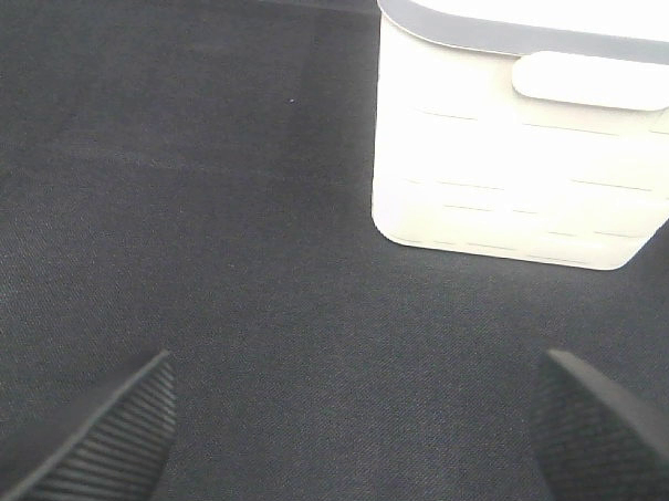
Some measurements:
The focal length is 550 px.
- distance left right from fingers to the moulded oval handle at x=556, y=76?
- Right 11.1 centimeters
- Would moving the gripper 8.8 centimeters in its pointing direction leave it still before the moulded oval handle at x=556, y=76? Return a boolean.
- True
